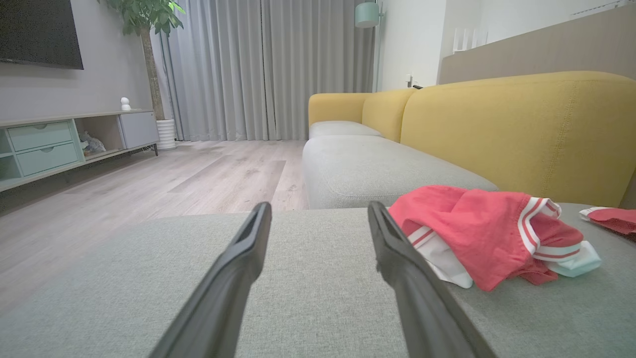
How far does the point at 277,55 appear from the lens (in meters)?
3.29

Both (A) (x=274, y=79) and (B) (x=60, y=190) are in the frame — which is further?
(A) (x=274, y=79)

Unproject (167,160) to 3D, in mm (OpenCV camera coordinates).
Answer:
(-1504, -293, 2399)

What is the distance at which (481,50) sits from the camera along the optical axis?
4.280ft

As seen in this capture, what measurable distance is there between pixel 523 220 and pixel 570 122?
590 millimetres

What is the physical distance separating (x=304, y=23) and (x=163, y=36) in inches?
73.65

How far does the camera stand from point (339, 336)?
21.6cm

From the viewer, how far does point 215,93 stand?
11.111 feet

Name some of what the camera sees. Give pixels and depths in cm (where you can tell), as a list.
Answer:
- low media cabinet (44,143)
- potted tree (152,59): 262.7 cm
- lamp (366,14): 273.3 cm
- sofa (377,168): 80.4 cm
- yellow backrest (522,134): 71.1 cm
- dark television (39,33)

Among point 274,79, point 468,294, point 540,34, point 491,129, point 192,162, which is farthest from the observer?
point 274,79

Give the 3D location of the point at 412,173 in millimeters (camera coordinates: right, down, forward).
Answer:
(297, -53, 767)

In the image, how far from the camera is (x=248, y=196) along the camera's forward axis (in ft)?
5.03

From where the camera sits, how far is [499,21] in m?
1.47

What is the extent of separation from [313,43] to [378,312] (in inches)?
145.61

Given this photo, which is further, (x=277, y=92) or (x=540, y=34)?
(x=277, y=92)

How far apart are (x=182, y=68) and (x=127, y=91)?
923 millimetres

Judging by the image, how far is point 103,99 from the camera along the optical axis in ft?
7.43

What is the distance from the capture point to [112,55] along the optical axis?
2.35 meters
